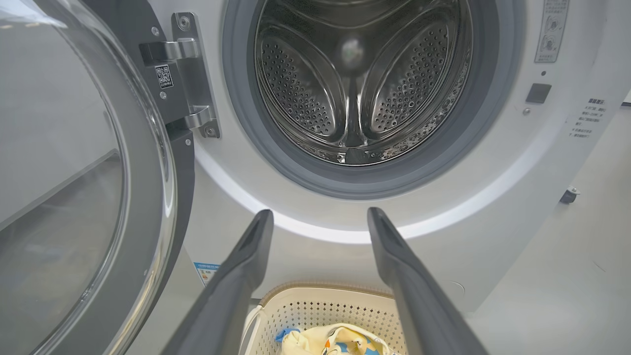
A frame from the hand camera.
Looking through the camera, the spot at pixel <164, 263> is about 17 cm away.
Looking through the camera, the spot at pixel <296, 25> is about 54 cm away.
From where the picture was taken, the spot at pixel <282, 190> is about 37 cm away.
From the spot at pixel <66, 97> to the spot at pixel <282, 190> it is 26 cm.
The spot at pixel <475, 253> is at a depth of 39 cm.
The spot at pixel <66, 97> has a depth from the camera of 16 cm.
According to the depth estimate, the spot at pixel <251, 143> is 33 cm from the camera.
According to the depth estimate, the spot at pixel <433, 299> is 6 cm from the camera.
